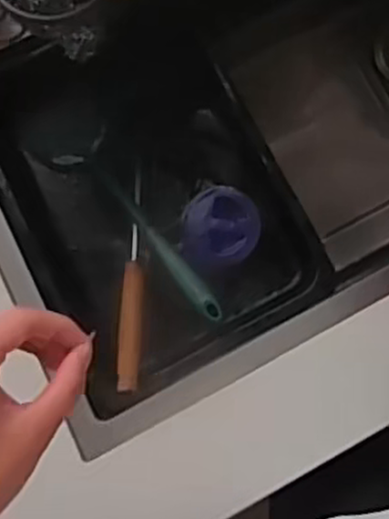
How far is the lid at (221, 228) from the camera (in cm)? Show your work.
Edges: (217, 184), (217, 271)
Physical size ≈ 9.0 cm
Size in the image = 271 - 184 = 87 px
Focal length ≈ 720 px
Distance = focal length * physical size / size in the image = 720 * 9.0 / 87 = 74.5 cm
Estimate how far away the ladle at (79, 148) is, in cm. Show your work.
Edges: (19, 125), (223, 311)
Physical size ≈ 27.6 cm
Size in the image = sqrt((223 - 19)^2 + (311 - 125)^2) = 276 px
Distance = focal length * physical size / size in the image = 720 * 27.6 / 276 = 72.0 cm
